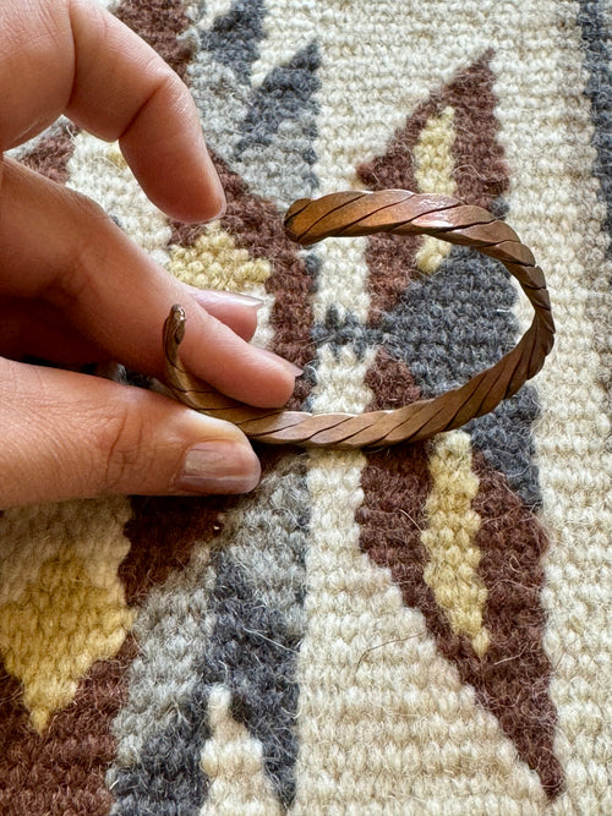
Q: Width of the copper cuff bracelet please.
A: About 5.7cm, judging by the image.
